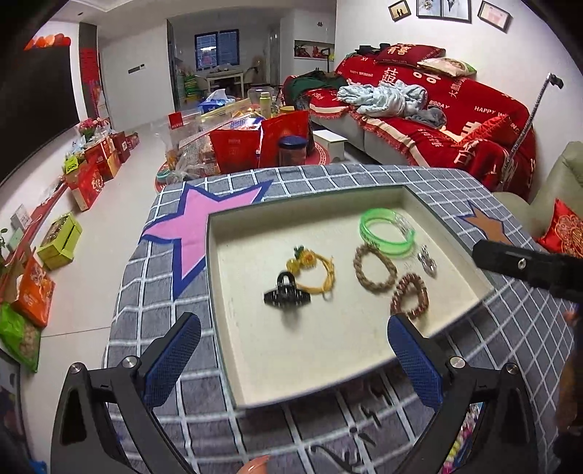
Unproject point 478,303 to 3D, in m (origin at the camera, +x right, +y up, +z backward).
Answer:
(0.197, -0.058, -0.175)

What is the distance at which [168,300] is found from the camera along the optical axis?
8.17 inches

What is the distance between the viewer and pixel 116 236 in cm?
109.1

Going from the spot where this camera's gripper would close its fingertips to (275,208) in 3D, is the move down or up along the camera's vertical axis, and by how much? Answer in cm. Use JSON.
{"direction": "up", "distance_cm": 8.5}

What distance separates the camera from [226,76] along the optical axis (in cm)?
409.7

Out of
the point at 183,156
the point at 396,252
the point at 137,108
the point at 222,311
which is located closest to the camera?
the point at 222,311

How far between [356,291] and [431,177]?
37.9 cm

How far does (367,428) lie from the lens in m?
0.13

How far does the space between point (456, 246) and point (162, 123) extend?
35.24 inches

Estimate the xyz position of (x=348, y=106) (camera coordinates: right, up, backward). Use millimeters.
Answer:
(419, 1106, -1445)

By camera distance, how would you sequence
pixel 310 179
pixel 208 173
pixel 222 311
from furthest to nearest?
1. pixel 208 173
2. pixel 310 179
3. pixel 222 311

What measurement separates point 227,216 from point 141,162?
7.924ft

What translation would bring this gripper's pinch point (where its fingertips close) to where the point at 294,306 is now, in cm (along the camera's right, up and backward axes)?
(0.1, -1.9, -7.7)

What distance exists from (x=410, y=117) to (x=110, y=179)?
2721mm

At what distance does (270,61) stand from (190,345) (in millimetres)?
6223

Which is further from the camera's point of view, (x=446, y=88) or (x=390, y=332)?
(x=446, y=88)

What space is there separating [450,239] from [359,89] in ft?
5.59

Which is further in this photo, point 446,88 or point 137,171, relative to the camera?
point 137,171

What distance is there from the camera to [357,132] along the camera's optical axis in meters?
1.46

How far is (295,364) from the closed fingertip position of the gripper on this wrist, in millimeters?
72

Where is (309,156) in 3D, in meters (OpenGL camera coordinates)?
(0.066, 0.396, -0.903)

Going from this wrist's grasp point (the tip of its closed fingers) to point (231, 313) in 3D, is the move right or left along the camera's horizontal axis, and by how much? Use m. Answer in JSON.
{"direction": "left", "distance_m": 0.059}

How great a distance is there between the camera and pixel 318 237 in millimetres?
271

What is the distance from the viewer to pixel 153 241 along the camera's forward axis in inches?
10.52

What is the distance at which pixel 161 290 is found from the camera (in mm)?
215

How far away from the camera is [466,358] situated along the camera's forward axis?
0.523 feet

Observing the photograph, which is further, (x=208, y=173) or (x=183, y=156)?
(x=208, y=173)
